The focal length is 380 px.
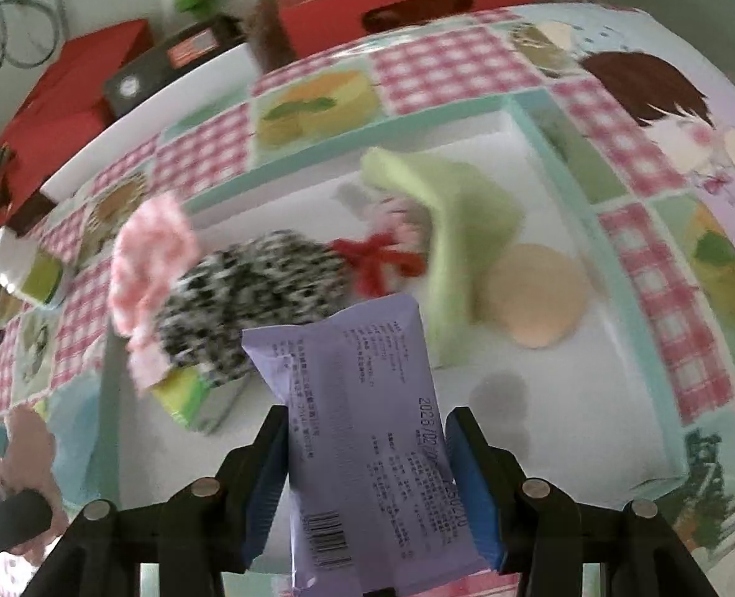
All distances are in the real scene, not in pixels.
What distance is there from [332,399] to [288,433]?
16 mm

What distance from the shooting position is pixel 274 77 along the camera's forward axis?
0.340m

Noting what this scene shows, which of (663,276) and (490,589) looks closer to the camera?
(490,589)

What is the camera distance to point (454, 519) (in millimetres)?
94

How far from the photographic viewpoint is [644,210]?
0.172 m

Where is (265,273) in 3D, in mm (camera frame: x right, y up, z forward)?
(-46, 12, 167)

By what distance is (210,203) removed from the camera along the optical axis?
25.1 cm

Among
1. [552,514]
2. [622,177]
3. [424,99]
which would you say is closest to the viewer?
[552,514]

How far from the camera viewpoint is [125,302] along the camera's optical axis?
0.624 ft

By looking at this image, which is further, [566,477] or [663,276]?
[663,276]

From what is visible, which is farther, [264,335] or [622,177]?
[622,177]

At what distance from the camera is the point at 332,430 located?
4.00 inches

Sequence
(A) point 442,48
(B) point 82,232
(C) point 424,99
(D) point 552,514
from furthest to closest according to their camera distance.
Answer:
1. (B) point 82,232
2. (A) point 442,48
3. (C) point 424,99
4. (D) point 552,514

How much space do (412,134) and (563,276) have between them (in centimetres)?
12.8

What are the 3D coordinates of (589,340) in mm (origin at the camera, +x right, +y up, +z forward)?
(102, -19, 154)

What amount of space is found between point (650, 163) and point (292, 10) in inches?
16.35

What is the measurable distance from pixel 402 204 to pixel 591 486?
0.157 m

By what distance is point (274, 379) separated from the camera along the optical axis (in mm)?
110

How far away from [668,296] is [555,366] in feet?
0.251

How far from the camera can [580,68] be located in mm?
235

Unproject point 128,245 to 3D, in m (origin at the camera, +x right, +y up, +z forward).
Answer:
(-0.139, 0.033, 0.190)

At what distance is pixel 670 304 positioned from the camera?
0.485ft

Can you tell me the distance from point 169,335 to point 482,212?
15.3 centimetres
